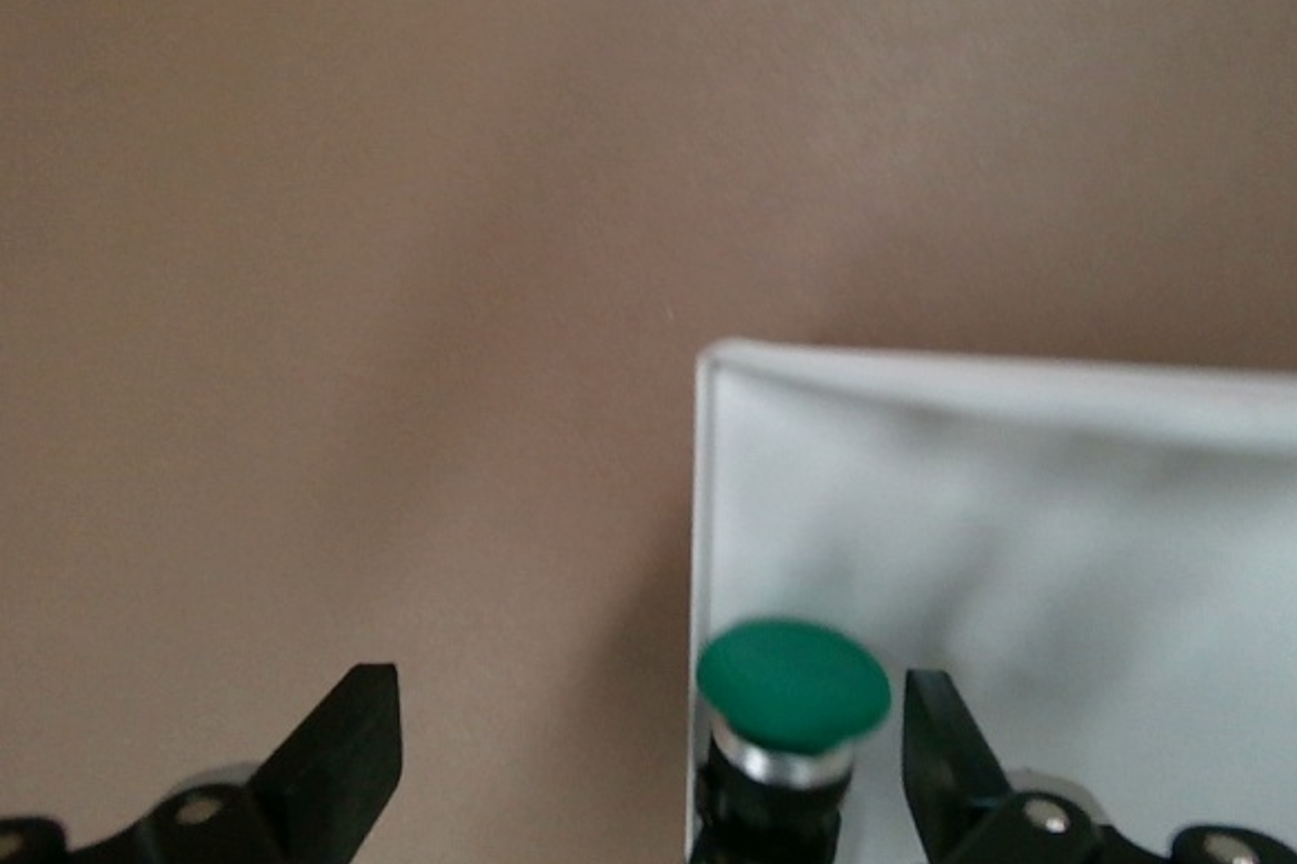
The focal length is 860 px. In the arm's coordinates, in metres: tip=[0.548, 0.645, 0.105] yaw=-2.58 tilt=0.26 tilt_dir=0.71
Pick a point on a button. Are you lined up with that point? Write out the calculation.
Button: pixel (793, 696)
Spot straight below the gripper: (733, 573)
Offset right in the picture ≈ 0.025 m
Offset up in the picture ≈ 0.001 m
Picture right, in the arm's axes = (cos(yaw), sin(yaw)) = (cos(-2.58), sin(-2.58)) = (-0.846, -0.533)
Picture up, in the arm's axes = (-sin(yaw), cos(yaw)) = (0.533, -0.846)
Move = offset right · picture right + offset up · picture up = 0.025 · (-0.846, -0.533) + 0.001 · (0.533, -0.846) = (-0.021, -0.014) m
Target = tip + move = (0.548, 0.645) + (-0.021, -0.014) = (0.527, 0.631) m
Distance to move = √((-0.021)² + (-0.014)²) = 0.025 m
Lined up (within 0.02 m)? 0.025 ≥ 0.02, so no
